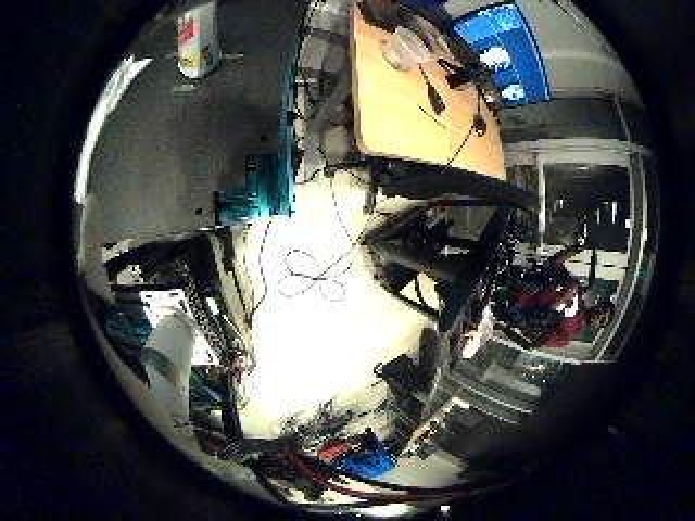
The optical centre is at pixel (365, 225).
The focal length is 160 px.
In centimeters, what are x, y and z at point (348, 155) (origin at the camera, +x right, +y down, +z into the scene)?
(-15.4, -47.4, 114.5)

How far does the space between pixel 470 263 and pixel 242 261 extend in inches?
46.07

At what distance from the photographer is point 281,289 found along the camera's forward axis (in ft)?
3.035

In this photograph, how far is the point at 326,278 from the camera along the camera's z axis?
110.3 cm

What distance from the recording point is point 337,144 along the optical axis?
1.088 m

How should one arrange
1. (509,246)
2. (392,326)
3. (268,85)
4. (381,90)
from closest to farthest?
(268,85) < (381,90) < (509,246) < (392,326)

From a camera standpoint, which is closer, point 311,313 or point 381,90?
point 381,90

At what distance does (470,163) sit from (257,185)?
0.696 m

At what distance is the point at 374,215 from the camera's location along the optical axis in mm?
1290

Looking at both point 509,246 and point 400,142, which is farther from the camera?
point 509,246

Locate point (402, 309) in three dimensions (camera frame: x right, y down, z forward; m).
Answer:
(0.361, 0.972, 1.616)

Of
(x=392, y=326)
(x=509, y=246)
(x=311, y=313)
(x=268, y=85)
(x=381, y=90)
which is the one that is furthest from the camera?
(x=392, y=326)

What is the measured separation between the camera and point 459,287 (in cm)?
46.8

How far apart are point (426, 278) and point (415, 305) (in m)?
0.915

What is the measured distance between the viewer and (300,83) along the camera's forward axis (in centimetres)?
83.4

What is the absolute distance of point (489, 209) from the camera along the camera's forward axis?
1.526m

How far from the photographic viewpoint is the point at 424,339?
6.290 feet

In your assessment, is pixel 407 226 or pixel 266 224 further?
pixel 407 226

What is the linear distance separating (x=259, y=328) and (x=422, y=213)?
1.496m

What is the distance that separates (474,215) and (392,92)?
5.834 ft

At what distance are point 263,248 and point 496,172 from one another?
4.912 feet

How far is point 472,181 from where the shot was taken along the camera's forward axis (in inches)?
16.99

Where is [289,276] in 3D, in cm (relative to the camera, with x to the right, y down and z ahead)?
(-51.7, 36.9, 95.9)
